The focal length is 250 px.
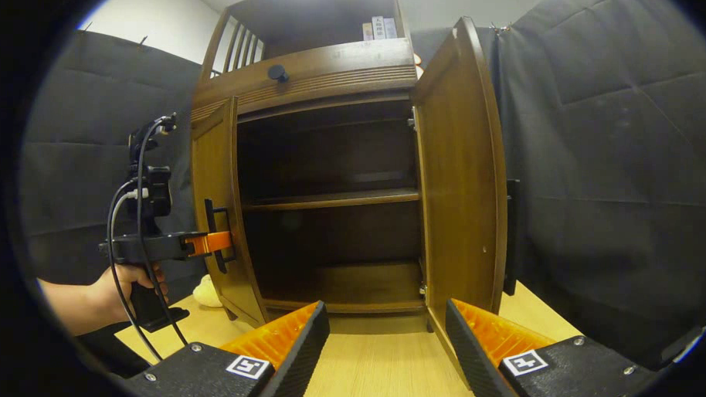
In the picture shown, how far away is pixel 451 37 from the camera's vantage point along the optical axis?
0.647 ft

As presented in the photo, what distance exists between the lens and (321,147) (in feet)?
2.625

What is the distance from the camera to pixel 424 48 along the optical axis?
108.9 centimetres

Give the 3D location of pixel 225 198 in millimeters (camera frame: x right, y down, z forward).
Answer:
(-192, 1, 338)

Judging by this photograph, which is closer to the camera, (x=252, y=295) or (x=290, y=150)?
(x=252, y=295)

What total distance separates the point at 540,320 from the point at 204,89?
3.422 ft

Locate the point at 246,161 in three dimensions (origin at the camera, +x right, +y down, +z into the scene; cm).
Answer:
(-35.5, -13.3, 76.0)

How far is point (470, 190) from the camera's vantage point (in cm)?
22.9

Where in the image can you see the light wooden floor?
(384, 389)

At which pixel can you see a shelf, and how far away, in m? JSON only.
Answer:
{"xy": [334, 200], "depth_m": 0.482}

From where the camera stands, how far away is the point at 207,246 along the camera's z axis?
29.4cm

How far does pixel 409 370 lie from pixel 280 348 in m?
0.453

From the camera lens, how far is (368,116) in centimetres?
60.1

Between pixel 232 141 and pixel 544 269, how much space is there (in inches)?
39.50

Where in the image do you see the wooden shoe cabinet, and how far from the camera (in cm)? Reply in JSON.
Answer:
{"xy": [322, 76], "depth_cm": 45.6}

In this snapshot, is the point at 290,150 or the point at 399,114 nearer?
the point at 399,114

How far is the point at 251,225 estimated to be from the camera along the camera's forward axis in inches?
31.43

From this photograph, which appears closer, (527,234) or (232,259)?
(232,259)

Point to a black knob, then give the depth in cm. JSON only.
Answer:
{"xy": [277, 72], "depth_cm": 43.0}

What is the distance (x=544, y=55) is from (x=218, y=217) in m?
1.166

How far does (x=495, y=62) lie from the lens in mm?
945
